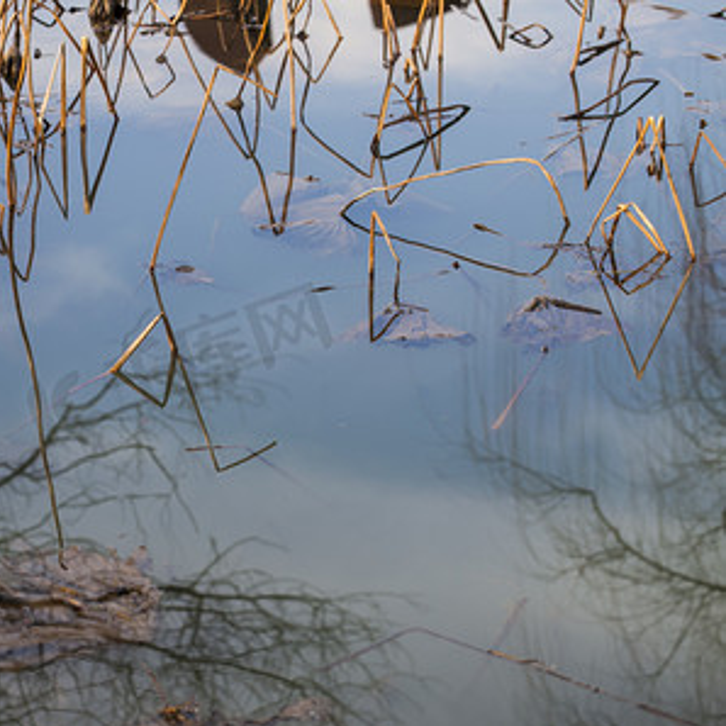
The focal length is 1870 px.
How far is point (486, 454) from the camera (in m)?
3.157
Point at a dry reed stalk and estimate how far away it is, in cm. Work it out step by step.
Pixel: (468, 169)
Endpoints: (349, 200), (568, 222)
Span in pixels = sqrt((568 - 349)**2 + (222 - 200)**2) = 220 px
Real span ~ 45.0 cm
Depth = focal length * real span / span in pixels = 1870 * 45.0 / 220 = 382.5 cm
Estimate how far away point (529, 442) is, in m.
3.186
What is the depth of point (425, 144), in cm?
411.0
